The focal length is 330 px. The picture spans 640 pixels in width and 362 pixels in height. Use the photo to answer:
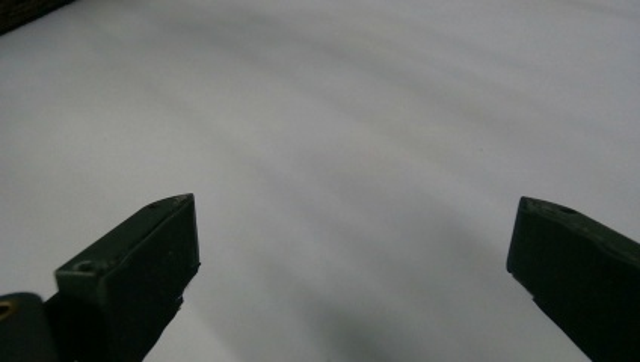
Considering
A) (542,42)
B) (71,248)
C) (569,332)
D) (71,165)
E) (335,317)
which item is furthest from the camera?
(542,42)

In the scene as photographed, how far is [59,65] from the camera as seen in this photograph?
0.831 ft

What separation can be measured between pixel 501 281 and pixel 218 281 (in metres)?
0.127

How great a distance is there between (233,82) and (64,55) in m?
0.152

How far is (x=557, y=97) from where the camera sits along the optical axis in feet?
0.658

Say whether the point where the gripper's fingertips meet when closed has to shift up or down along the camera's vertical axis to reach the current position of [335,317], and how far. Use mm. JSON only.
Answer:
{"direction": "down", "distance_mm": 51}

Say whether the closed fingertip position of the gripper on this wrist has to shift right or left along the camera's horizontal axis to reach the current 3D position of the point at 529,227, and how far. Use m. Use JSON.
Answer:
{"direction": "right", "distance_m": 0.042}

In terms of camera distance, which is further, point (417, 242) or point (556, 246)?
point (417, 242)

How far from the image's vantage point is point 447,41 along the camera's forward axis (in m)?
0.238

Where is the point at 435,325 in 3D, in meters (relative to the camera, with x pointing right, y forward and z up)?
(0.048, 0.134, -0.059)

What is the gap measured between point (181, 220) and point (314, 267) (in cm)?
8.6

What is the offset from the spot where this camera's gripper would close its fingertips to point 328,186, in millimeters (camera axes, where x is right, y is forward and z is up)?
(-4, 63, 4)

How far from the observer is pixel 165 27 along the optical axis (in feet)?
0.895

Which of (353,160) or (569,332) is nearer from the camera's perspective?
(569,332)

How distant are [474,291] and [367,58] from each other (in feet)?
0.549

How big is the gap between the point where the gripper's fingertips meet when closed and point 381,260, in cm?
5.3

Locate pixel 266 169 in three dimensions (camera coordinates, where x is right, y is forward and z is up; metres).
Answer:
(-0.030, 0.185, 0.006)

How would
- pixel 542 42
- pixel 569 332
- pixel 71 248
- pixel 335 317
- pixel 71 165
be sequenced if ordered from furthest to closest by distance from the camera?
pixel 542 42 > pixel 71 165 > pixel 71 248 > pixel 335 317 > pixel 569 332

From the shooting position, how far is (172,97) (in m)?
0.224

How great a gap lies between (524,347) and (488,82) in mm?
158

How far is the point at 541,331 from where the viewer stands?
13.0cm

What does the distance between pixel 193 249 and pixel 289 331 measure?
7.4cm

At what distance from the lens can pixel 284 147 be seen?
19.3 cm

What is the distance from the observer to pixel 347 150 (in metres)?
0.188

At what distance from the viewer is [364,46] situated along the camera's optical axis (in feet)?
0.791

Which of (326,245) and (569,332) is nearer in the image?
(569,332)

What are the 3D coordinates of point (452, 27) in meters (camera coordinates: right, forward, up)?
(0.100, 0.247, 0.116)
